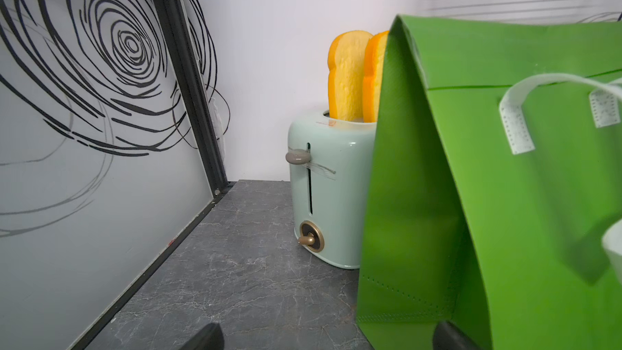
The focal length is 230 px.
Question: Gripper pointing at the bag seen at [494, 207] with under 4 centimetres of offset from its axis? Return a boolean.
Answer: False

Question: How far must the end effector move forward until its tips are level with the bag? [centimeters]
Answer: 3 centimetres along the approach axis.

